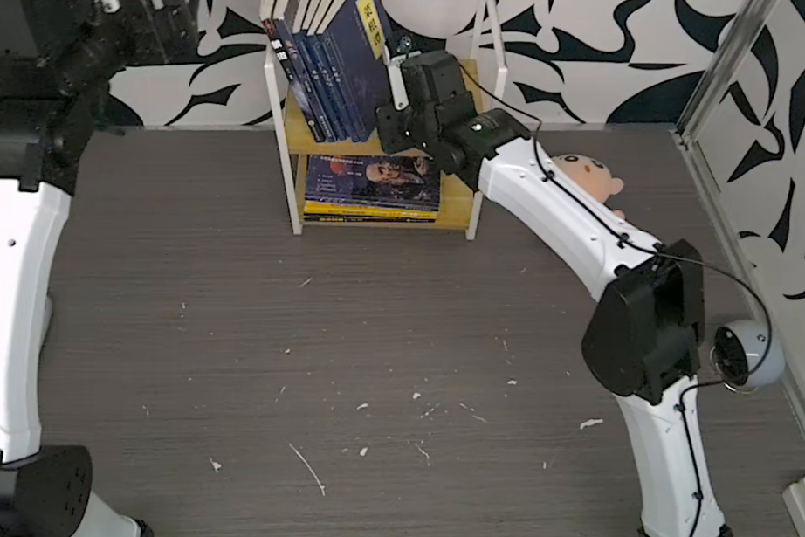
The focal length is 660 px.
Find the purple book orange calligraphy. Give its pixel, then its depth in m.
(282, 33), 0.804 m
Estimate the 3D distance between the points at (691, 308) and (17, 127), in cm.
56.0
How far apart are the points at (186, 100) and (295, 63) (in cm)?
47.5
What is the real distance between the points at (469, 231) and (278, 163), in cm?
33.5
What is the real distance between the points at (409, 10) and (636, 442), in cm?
73.2
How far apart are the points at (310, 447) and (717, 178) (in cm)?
89.3
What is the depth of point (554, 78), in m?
1.22
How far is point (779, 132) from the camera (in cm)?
103.9
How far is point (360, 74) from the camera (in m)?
0.90
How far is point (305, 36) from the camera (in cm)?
81.6
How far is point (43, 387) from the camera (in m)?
0.93
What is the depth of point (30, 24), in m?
0.46
